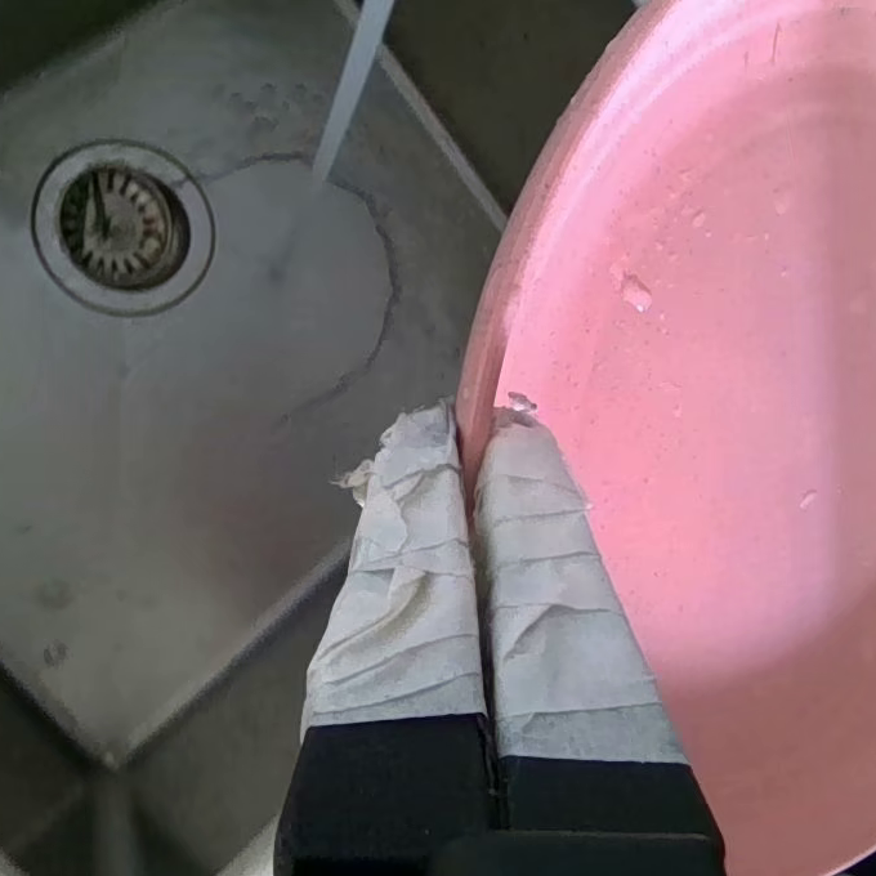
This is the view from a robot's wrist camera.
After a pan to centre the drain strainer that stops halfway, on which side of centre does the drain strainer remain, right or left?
left
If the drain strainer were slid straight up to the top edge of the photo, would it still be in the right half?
no
